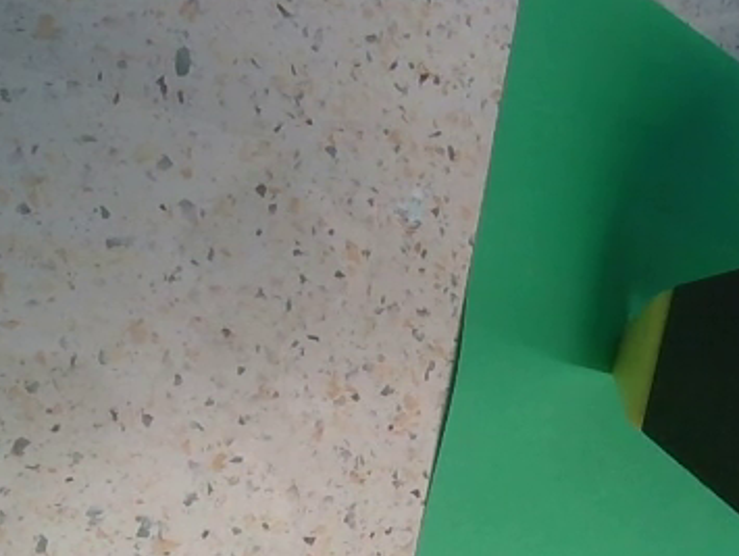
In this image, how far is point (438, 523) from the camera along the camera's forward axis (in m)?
0.198

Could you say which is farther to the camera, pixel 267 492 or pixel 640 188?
pixel 640 188

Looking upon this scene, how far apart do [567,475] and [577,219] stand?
2.76 inches

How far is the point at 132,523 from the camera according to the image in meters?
0.149

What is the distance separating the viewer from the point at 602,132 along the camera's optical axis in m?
0.235

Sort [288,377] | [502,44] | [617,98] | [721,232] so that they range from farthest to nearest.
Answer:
[721,232], [617,98], [502,44], [288,377]

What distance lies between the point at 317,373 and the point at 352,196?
4.0cm

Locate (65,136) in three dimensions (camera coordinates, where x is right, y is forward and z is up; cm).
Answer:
(-5.4, 14.1, 2.5)

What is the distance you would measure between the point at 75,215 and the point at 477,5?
4.49 inches

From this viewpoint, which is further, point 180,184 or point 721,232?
point 721,232

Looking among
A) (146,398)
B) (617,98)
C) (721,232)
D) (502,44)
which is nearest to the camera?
(146,398)

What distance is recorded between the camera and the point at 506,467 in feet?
0.697

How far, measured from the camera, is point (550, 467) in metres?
0.223

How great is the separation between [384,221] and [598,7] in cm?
9.6

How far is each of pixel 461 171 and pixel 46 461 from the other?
117mm

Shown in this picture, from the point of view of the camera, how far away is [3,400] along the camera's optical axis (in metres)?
0.134

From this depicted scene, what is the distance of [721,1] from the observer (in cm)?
27.0

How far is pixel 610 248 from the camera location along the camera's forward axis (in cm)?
23.8

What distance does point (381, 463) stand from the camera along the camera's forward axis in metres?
0.187

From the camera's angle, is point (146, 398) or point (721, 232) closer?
point (146, 398)

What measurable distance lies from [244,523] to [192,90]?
88 mm

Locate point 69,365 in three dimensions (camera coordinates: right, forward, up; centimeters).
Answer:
(-5.4, 14.1, -1.6)

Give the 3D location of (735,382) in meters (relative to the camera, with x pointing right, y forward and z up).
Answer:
(0.081, 0.189, -0.023)
